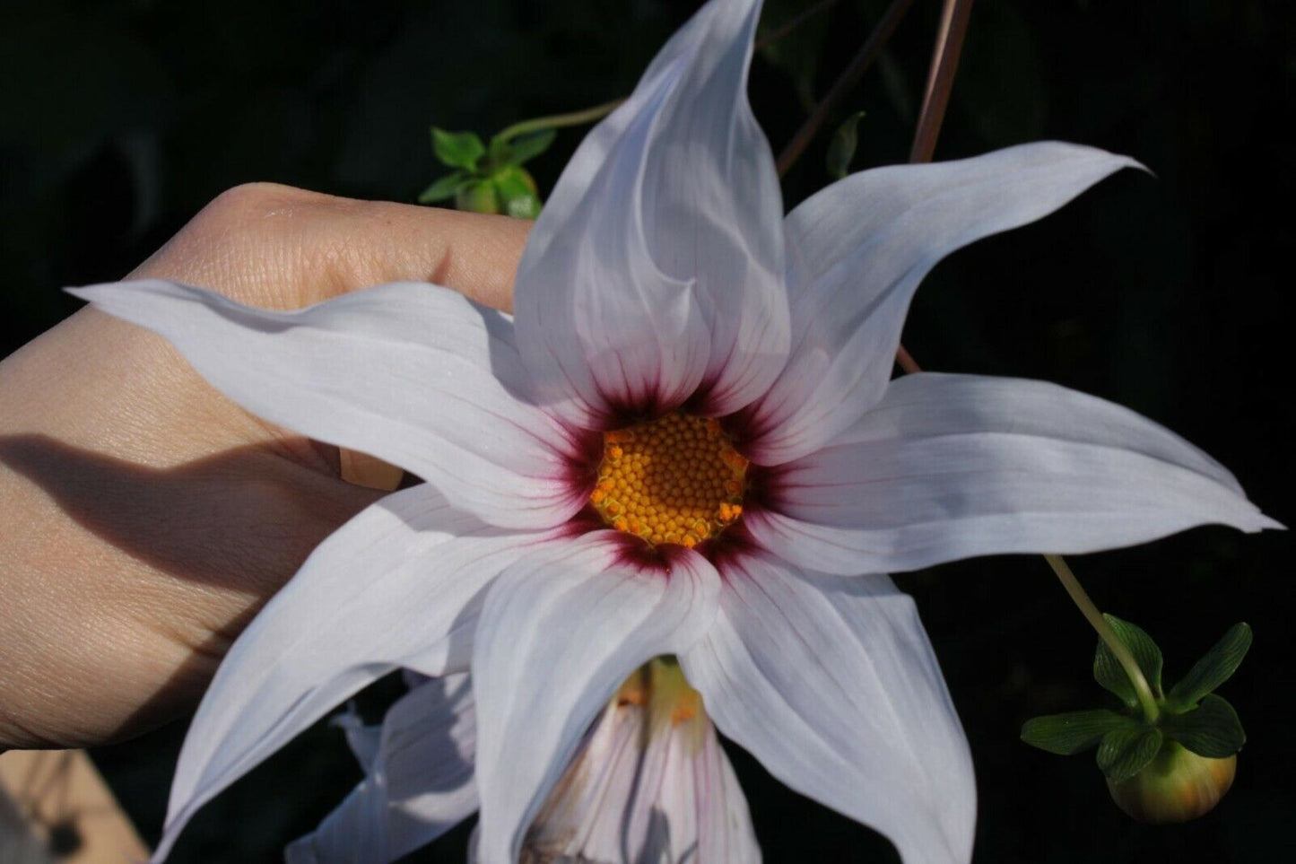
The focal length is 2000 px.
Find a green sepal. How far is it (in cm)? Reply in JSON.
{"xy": [1074, 729], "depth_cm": 28.6}
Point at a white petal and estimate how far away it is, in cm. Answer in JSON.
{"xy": [990, 482], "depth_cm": 24.8}
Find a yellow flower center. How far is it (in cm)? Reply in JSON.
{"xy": [670, 480], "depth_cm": 29.9}
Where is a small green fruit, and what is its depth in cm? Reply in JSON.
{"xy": [1174, 786], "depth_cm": 29.0}
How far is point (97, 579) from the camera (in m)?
0.32
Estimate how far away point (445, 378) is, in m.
0.26
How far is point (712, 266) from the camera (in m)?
0.25
